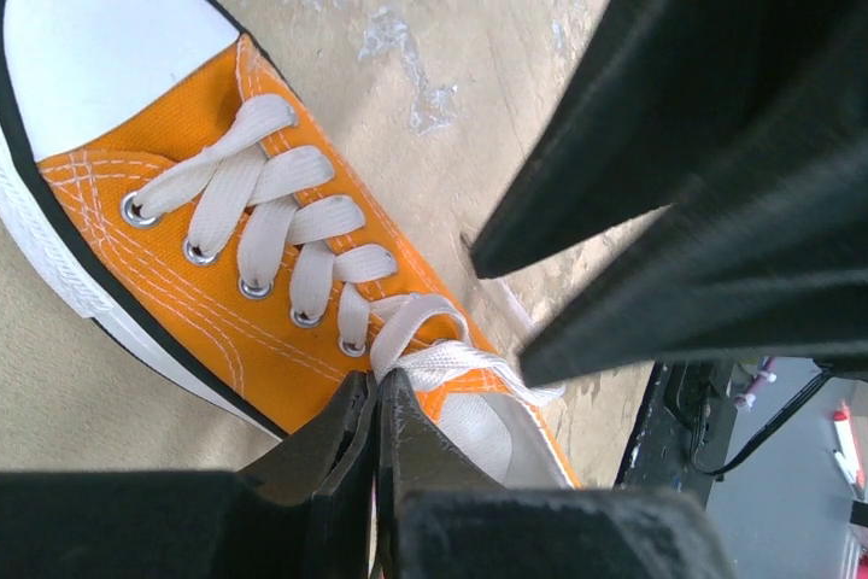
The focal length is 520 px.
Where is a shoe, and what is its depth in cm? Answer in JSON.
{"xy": [195, 220], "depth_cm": 13.0}
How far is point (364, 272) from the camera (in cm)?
14.5
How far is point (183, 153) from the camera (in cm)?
13.1
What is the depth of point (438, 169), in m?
0.238
